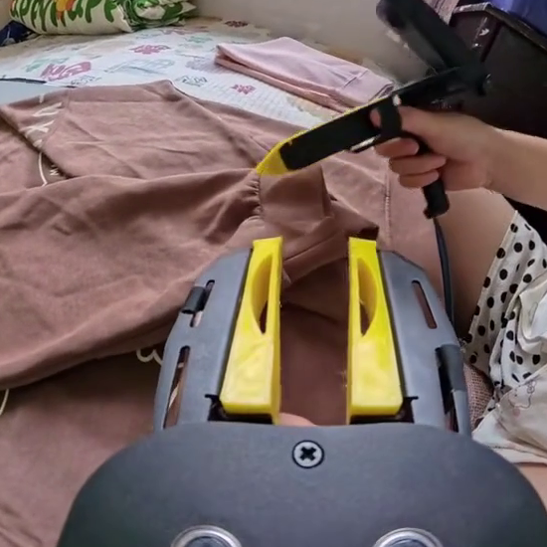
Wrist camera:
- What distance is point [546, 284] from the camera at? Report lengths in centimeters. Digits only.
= 38.7
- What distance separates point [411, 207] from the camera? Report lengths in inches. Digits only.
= 17.2
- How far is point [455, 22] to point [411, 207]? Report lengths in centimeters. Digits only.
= 120.8
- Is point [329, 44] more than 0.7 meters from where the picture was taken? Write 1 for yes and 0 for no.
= 1
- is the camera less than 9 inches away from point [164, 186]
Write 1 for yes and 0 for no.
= 0
